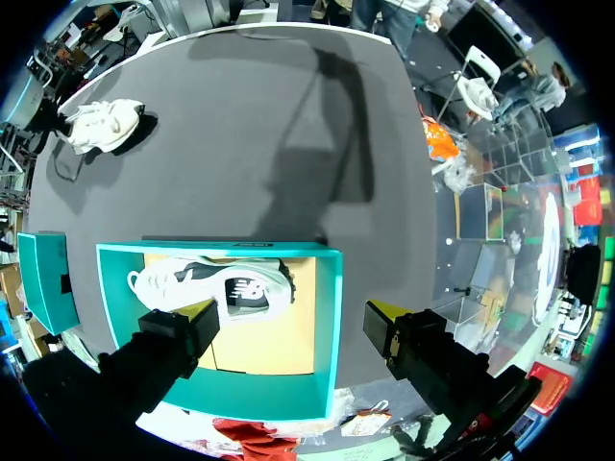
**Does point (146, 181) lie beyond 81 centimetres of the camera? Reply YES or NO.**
NO

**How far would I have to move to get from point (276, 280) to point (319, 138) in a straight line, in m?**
0.28 metres

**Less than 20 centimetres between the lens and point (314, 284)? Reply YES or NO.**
NO

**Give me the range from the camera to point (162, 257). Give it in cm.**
34 centimetres

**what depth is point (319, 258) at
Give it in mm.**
338 millimetres

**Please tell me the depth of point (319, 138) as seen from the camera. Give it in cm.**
37 centimetres

